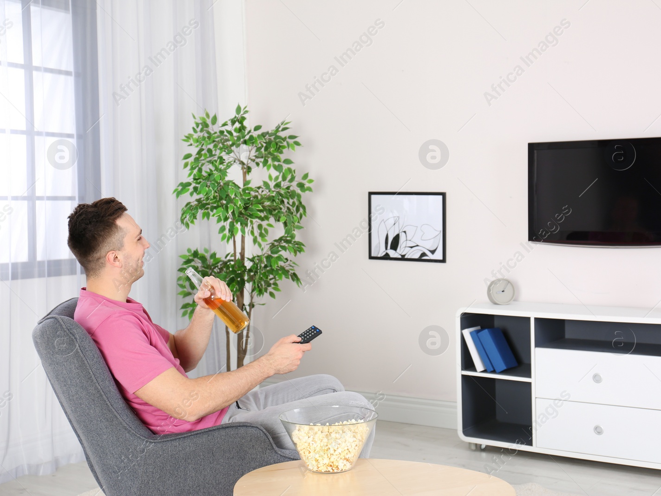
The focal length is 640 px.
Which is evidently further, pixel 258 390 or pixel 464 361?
pixel 464 361

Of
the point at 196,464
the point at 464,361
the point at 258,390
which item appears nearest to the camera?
the point at 196,464

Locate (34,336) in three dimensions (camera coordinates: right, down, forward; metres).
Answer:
(-0.75, 0.22, 1.65)

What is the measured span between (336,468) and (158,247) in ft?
7.45

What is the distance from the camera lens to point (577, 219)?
3.07 metres

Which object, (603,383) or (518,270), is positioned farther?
(518,270)

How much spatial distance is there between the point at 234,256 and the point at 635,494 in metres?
2.24

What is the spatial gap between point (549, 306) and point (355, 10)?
199cm

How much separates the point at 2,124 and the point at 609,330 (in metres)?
2.90

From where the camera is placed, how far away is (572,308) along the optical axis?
9.78 feet

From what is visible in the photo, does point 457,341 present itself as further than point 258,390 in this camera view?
Yes

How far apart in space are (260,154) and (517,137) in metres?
1.39

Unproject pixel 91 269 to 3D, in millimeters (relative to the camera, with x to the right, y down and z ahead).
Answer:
(-678, 62, 1831)

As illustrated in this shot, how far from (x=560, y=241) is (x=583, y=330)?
444 millimetres

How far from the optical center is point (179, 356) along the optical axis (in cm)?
222

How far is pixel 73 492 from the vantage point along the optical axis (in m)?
2.69

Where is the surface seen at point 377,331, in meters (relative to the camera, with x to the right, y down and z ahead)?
(0.27, 0.48, 3.72)

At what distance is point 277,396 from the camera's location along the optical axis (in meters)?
2.16

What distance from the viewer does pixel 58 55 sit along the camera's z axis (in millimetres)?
2993

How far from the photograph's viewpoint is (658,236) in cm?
289

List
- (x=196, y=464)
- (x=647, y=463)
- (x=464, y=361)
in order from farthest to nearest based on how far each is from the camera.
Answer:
(x=464, y=361)
(x=647, y=463)
(x=196, y=464)

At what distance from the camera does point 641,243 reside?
115 inches

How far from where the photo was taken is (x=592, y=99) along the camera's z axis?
10.1ft
